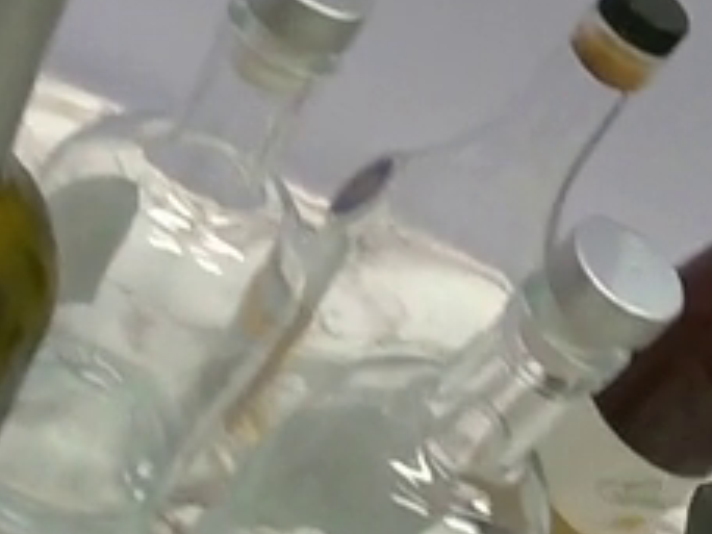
the silver cap at pixel (613, 291), width
(in millimetres)
33 millimetres.
Can you tell how far the silver cap at pixel (613, 291) is from the camera in millimetres?
294 millimetres.
